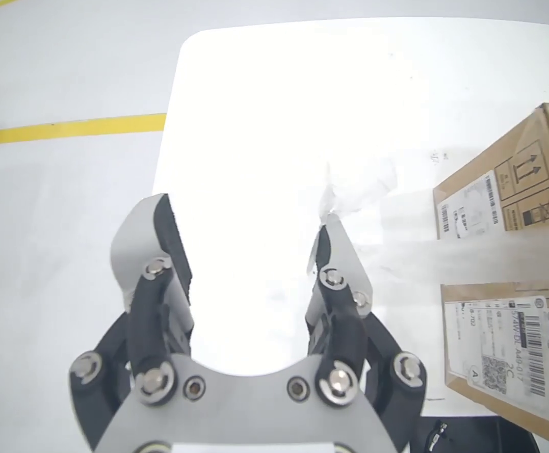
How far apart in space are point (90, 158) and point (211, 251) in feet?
3.762

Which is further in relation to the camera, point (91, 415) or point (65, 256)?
point (65, 256)

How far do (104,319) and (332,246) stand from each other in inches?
43.38

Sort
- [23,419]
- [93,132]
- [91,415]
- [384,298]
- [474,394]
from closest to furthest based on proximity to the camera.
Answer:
[91,415], [474,394], [384,298], [23,419], [93,132]

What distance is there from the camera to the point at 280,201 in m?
0.337

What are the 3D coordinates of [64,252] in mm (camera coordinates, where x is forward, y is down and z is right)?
(953, 117, -915)

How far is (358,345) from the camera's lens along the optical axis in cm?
7.4

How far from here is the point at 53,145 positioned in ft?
3.556

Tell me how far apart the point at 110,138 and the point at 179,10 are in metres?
0.896

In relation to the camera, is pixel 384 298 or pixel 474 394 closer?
pixel 474 394

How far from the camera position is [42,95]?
1.168m

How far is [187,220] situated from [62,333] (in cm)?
100.8

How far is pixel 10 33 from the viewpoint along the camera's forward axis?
1327 millimetres

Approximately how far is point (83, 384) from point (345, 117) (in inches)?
15.76

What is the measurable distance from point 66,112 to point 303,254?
154.3cm

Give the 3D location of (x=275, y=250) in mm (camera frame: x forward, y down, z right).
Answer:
(321, 32, 1)

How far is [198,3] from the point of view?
128.0cm

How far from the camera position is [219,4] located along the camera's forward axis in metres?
1.271

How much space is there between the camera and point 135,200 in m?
1.002

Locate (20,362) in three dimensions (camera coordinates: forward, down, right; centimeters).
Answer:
(84.3, 56.6, -103.6)

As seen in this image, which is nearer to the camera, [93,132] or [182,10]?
[93,132]

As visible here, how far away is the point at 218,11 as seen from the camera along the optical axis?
1.255 metres

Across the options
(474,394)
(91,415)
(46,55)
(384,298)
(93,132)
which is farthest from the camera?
(46,55)
